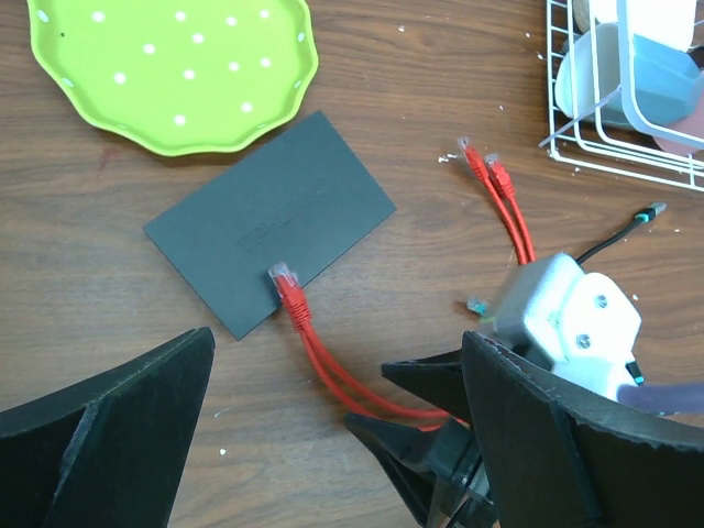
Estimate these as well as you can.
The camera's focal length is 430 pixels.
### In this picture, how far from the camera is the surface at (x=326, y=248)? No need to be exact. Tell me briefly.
The surface at (x=326, y=248) appears at a camera distance of 0.32m.

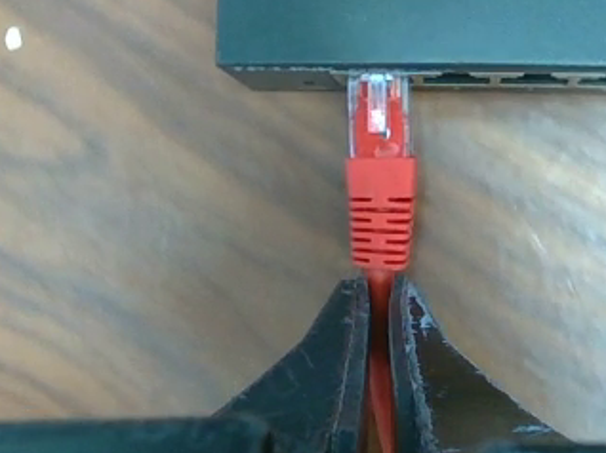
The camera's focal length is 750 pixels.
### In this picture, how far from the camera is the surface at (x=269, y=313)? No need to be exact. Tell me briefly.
The surface at (x=269, y=313) appears at a camera distance of 0.16m.

